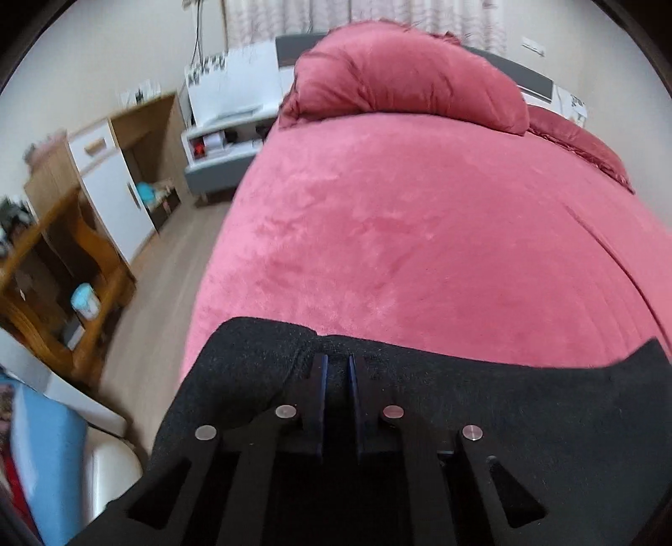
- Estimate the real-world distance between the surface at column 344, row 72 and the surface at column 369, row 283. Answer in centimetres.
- 64.8 centimetres.
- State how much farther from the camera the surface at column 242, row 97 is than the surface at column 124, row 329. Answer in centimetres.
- 32.1 centimetres.
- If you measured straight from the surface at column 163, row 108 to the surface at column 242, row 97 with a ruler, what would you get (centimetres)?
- 55.0 centimetres.
